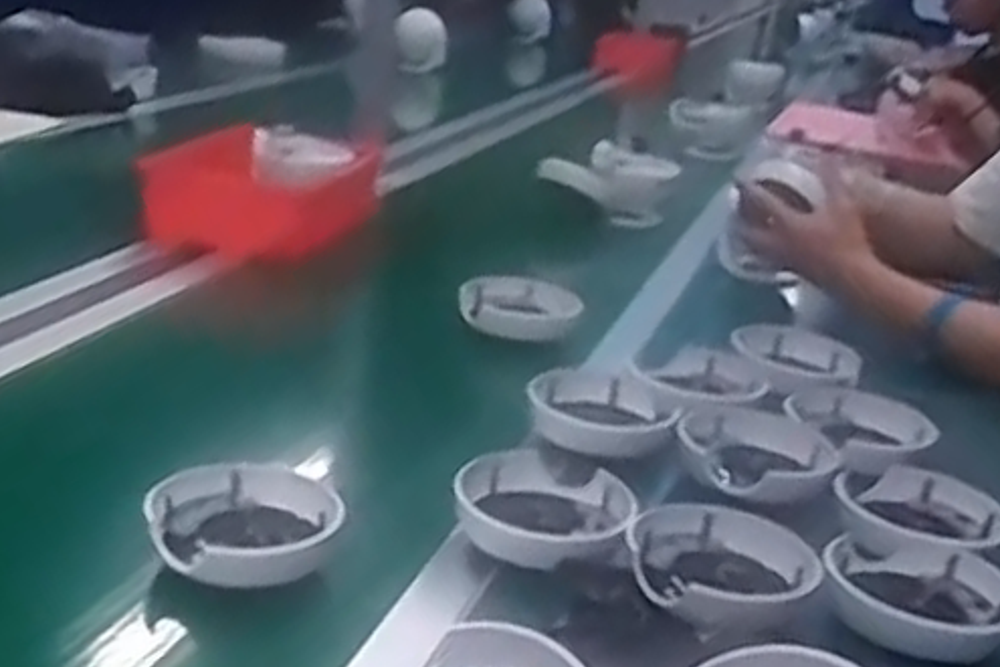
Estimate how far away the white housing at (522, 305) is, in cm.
127.4
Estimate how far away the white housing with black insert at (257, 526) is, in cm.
80.7
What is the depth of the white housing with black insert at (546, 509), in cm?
84.7
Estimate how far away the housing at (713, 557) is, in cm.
80.2
